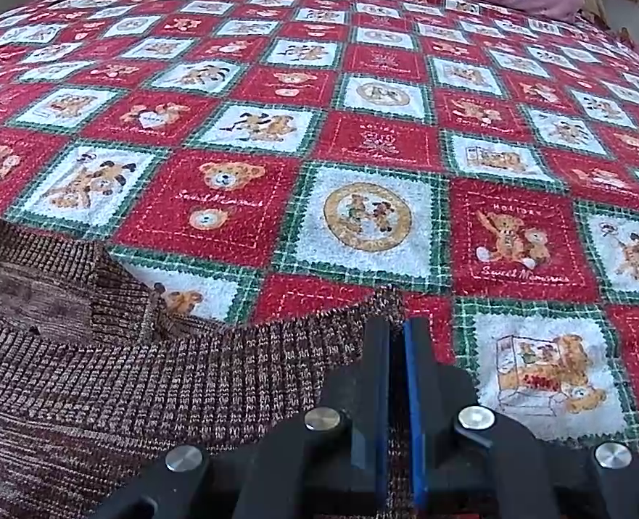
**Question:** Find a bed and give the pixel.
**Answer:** x=386, y=165

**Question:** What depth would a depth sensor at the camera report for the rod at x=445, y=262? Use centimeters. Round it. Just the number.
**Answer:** Rod not found

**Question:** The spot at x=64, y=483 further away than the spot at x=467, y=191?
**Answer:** No

